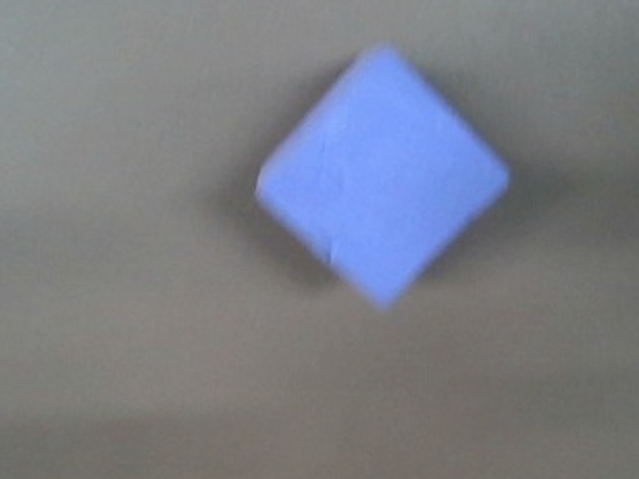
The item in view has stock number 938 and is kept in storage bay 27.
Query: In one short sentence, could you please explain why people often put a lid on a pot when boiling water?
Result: A lid traps heat and steam, so the water boils faster.
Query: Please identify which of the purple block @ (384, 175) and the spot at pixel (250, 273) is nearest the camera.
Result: the purple block @ (384, 175)
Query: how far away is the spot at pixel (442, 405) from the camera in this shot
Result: 33.5 cm
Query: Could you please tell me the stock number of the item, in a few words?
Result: Stock number 938
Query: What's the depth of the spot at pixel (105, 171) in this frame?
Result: 31.1 cm
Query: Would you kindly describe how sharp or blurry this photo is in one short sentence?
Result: The photo is rather blurry and a little grainy.
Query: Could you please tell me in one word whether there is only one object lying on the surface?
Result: Yes
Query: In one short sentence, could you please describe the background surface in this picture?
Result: It is a plain, greyish-brown surface.
